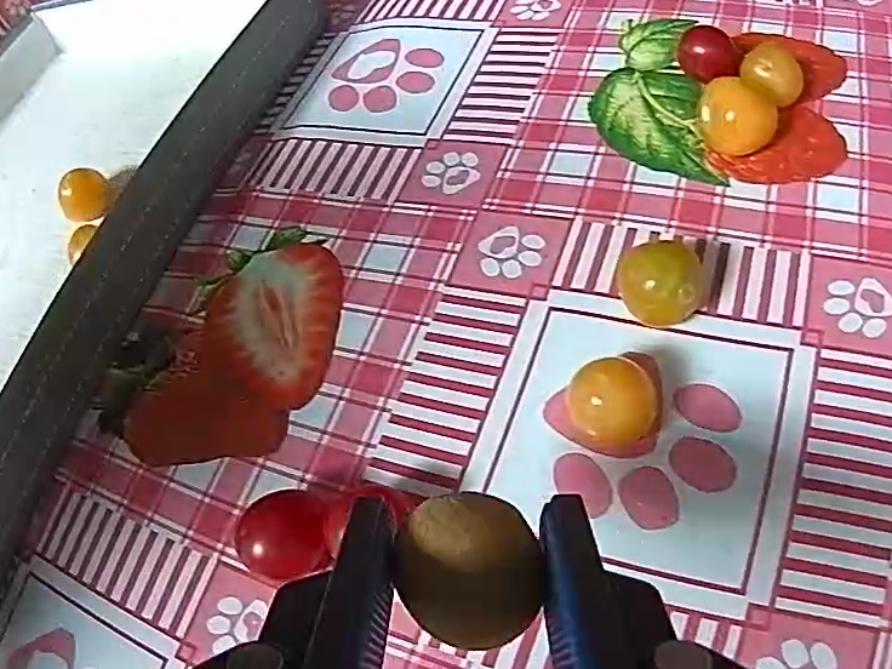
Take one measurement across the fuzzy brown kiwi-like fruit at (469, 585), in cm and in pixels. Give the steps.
Physical size ≈ 2.4 cm
Opposite edges: (469, 492), (469, 650)
Size in the image = 650 - 492 = 158 px
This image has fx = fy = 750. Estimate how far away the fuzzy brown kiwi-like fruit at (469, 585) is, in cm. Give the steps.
Distance = focal length × physical size / size in the image = 750 × 2.4 / 158 = 11.4 cm
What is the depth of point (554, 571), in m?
0.097
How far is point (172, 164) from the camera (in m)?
0.239
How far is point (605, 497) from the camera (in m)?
0.165
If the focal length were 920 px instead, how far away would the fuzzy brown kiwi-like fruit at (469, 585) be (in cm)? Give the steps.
Distance = focal length × physical size / size in the image = 920 × 2.4 / 158 = 14.0 cm
